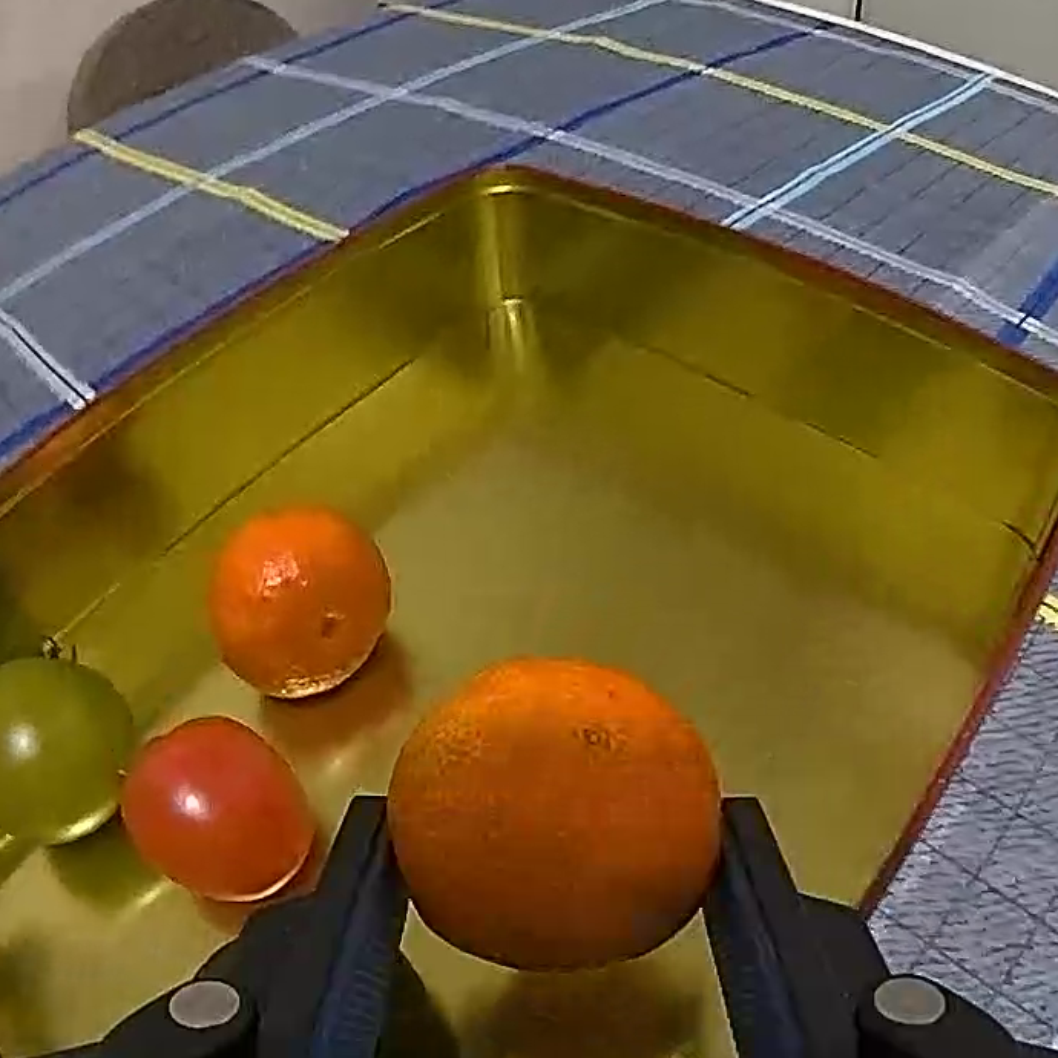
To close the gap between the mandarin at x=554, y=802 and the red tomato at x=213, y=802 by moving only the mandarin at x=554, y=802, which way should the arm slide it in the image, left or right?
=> Left.
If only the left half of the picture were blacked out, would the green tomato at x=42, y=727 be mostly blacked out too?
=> Yes.
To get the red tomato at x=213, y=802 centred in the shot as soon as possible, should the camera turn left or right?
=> Left.
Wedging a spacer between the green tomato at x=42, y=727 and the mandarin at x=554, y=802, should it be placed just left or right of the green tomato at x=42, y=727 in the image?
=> Right.
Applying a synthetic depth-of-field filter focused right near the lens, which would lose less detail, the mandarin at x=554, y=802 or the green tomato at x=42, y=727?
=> The mandarin.
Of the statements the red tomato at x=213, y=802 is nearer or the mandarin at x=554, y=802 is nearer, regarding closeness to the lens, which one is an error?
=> The red tomato is nearer.
